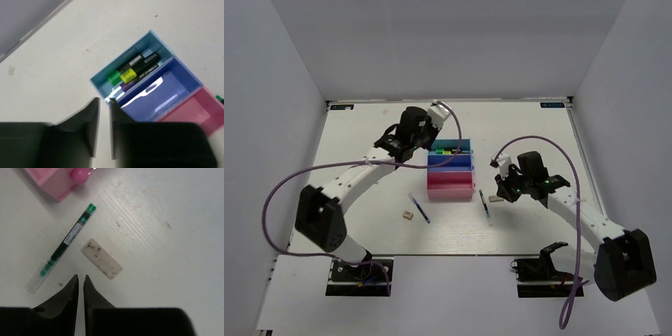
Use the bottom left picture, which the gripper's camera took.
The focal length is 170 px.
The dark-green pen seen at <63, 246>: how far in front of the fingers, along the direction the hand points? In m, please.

0.067 m

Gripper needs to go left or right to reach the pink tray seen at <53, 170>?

left

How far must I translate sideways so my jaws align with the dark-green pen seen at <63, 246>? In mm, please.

left by 26 mm

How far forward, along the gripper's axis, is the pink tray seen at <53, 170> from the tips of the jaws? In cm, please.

6.3 cm

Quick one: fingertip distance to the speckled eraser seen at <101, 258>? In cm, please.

7.3 cm

